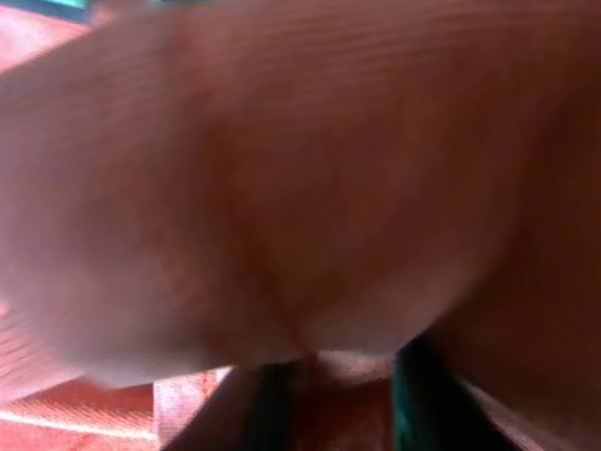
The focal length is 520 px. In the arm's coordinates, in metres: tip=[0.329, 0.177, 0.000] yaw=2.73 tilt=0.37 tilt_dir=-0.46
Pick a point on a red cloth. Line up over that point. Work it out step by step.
Red cloth: at (504, 153)
Going straight down, the gripper lands at: (333, 374)
Error right in the image ≈ 0.023 m
Error up in the image ≈ 0.044 m
Image right, in the arm's axes = (cos(yaw), sin(yaw)) = (cos(2.73), sin(2.73)) = (-0.916, 0.400)
Image up, in the arm's axes = (-sin(yaw), cos(yaw)) = (-0.400, -0.916)
Move = error right × image right + error up × image up = 0.023 × (-0.916, 0.400) + 0.044 × (-0.400, -0.916) = (-0.039, -0.031) m
Target = tip + move = (0.329, 0.177) + (-0.039, -0.031) = (0.290, 0.146) m
Length of the move = √((-0.039)² + (-0.031)²) = 0.050 m
Lined up before moving (within 0.02 m)? 0.050 ≥ 0.02, so no
